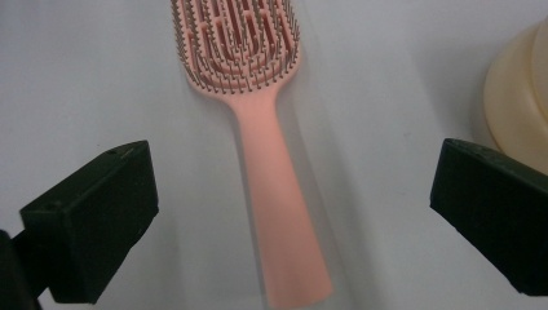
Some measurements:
- Given the point at x=70, y=43 and the point at x=370, y=283, return the one farther from the camera.
- The point at x=70, y=43.
- Report the point-to-point distance between the point at x=70, y=43 and the point at x=248, y=32.
- Around 12.1cm.
- What distance is the point at x=278, y=138 from the camera at?
- Around 14.4cm.
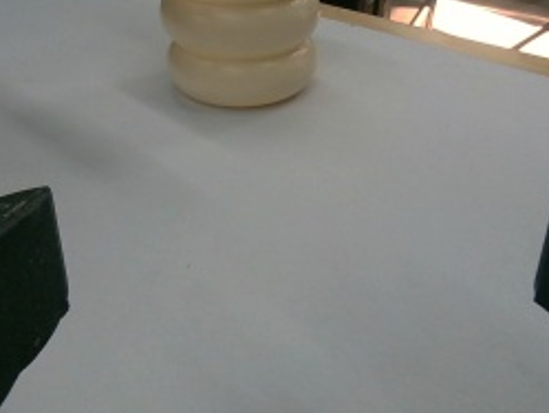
- Given the point at x=450, y=16 and the point at x=78, y=177, return the one farther from the camera.
- The point at x=450, y=16.
- Report the point-to-point distance between the point at x=545, y=191 and the point at x=450, y=16.
- Around 288.0cm.
- What distance is the point at x=389, y=405 from the camera at?
- Around 15.2cm.
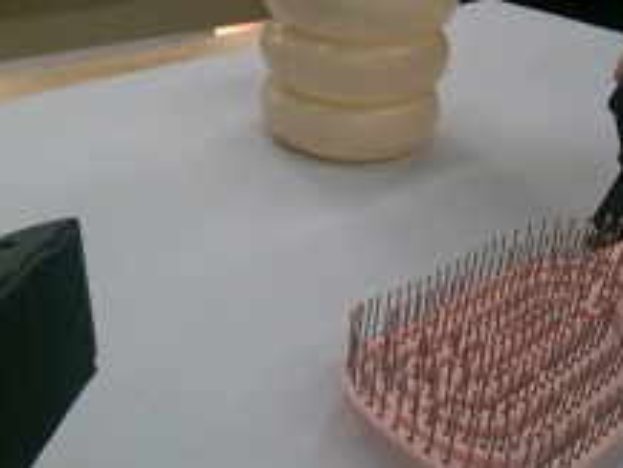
- Given the point at x=360, y=147 and the point at x=432, y=377, return the one farther from the camera.
- The point at x=360, y=147.
- Report the point-to-point distance between the point at x=142, y=452 and the point at x=124, y=343.
- Around 4.8cm.
- What distance is the point at x=122, y=380 from the camera at?
- Around 20.7cm.
